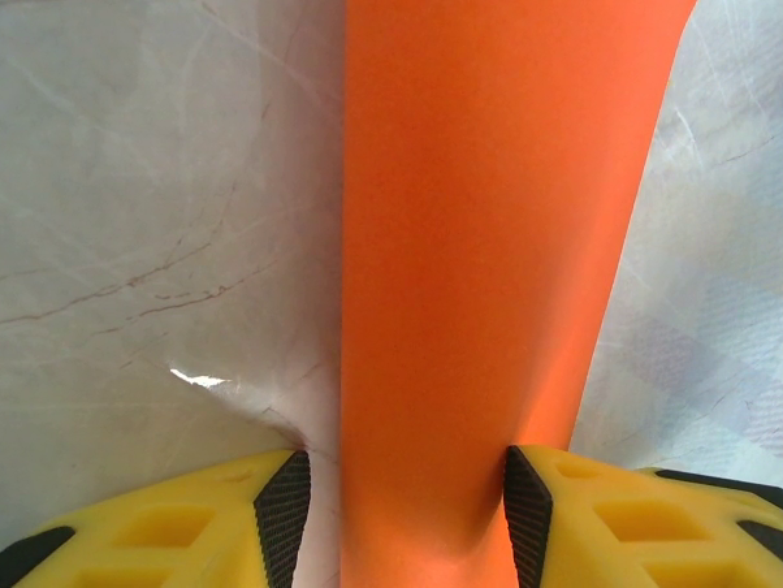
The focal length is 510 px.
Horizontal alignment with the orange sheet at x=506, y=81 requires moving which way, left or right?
right
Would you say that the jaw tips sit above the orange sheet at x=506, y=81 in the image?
no
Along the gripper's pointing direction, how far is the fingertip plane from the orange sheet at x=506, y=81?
1.5cm
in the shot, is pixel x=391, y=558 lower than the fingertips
yes
